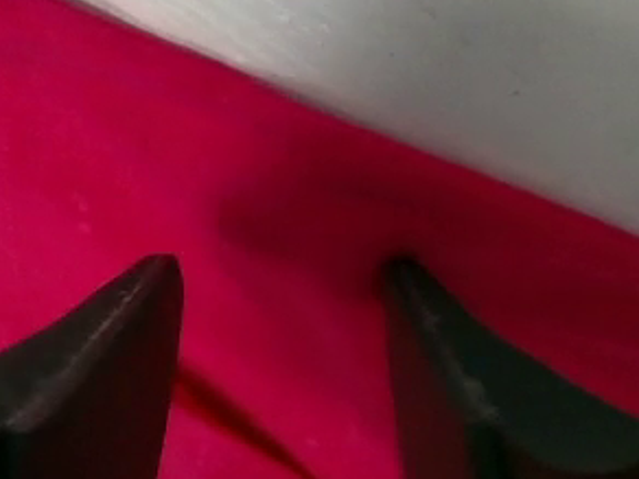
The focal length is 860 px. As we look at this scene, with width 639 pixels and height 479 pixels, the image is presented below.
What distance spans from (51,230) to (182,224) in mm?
36

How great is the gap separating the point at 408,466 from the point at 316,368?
0.046 metres

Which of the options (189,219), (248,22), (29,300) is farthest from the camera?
(29,300)

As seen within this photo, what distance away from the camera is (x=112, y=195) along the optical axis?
16.8 centimetres

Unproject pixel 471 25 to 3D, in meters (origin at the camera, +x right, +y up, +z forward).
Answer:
(0.021, 0.030, 0.118)

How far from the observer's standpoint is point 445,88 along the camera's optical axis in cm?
12.5

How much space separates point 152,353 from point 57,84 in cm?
5.6

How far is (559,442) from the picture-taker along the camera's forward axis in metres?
0.071

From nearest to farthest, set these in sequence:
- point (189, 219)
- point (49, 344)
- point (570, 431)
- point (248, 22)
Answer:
point (570, 431)
point (49, 344)
point (248, 22)
point (189, 219)

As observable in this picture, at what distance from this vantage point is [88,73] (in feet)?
0.498

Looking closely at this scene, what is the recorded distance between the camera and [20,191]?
0.587ft

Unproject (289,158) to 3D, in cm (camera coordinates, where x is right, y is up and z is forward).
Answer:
(-0.5, 1.4, 14.4)

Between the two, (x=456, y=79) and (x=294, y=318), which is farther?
(x=294, y=318)

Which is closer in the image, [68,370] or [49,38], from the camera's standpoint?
[68,370]

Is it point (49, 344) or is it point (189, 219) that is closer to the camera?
point (49, 344)

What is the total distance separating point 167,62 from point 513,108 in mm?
58

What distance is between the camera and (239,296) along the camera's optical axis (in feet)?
0.558

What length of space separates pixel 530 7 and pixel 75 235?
0.109m

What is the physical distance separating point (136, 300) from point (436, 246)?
50mm

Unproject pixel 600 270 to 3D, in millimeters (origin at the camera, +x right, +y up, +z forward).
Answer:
(43, -5, 133)

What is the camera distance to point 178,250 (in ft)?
0.556

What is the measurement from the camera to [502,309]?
0.145 m

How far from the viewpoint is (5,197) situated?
0.183 m
